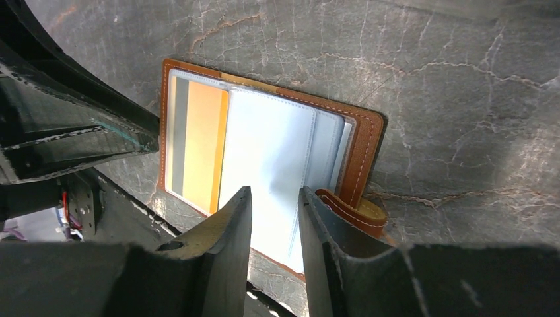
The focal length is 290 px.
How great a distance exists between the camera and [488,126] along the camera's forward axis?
0.106 m

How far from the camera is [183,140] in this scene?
0.665ft

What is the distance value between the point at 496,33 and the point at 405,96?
0.036 meters

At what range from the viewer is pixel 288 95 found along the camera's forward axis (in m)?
0.151

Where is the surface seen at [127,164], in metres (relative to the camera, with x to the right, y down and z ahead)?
(-0.147, 0.005, 0.277)

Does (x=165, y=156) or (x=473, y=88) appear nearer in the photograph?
(x=473, y=88)

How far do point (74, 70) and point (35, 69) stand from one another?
31 mm

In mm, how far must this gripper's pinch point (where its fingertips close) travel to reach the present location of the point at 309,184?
18

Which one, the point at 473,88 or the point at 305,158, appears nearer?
the point at 473,88

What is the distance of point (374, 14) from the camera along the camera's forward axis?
0.122 meters

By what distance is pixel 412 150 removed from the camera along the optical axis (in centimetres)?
12.3

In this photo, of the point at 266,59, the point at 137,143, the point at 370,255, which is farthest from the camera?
the point at 137,143

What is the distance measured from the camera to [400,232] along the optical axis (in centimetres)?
13.3

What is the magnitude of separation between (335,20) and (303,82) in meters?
0.032

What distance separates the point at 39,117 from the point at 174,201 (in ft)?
0.362

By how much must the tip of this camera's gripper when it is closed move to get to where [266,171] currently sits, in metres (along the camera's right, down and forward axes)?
(-0.005, -0.010, 0.015)

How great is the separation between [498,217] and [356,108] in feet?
0.234

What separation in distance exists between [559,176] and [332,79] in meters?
0.093

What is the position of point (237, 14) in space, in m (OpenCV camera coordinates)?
(-0.024, -0.084, 0.164)

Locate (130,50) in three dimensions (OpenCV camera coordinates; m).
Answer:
(-0.124, -0.091, 0.237)

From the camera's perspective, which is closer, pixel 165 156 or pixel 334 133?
pixel 334 133

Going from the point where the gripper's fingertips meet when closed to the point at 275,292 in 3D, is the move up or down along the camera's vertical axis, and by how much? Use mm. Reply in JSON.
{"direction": "down", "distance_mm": 72}

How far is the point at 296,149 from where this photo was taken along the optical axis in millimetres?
150

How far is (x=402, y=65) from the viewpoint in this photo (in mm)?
119

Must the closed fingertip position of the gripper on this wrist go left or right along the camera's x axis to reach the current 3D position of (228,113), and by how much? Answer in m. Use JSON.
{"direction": "left", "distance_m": 0.028}

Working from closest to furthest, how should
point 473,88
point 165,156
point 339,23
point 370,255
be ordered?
1. point 370,255
2. point 473,88
3. point 339,23
4. point 165,156

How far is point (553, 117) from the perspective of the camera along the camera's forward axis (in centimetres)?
9.6
